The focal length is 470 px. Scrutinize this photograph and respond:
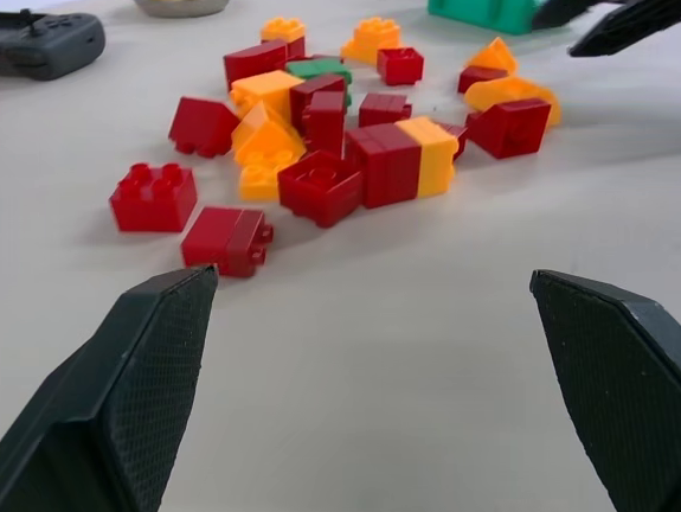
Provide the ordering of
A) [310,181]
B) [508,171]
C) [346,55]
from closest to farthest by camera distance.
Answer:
[310,181] < [508,171] < [346,55]

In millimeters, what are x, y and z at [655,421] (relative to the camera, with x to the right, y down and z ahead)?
(44, 23, 64)

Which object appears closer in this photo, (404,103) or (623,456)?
(623,456)

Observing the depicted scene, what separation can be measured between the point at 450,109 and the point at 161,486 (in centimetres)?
33.1

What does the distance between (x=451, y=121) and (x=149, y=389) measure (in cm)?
30.9

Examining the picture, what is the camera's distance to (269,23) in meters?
0.434

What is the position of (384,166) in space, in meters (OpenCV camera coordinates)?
(0.022, -0.044, 0.232)

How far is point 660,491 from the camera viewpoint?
6.3cm

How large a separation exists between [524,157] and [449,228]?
9.5 cm

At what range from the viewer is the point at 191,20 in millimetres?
584

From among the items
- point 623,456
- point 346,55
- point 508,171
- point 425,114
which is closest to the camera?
point 623,456

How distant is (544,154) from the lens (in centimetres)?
29.3

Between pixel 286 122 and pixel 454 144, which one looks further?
pixel 286 122

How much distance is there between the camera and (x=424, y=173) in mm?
244

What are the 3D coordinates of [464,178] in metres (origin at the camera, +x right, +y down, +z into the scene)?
(0.072, -0.045, 0.271)

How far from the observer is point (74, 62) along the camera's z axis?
0.422 meters

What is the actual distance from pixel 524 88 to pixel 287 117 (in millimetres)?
162

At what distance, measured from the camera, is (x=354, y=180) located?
22.7 centimetres

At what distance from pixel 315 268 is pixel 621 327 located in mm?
150

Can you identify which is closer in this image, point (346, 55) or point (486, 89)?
point (486, 89)

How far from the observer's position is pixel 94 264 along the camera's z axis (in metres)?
0.214

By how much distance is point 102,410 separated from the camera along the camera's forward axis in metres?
0.056

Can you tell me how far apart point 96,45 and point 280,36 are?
180mm
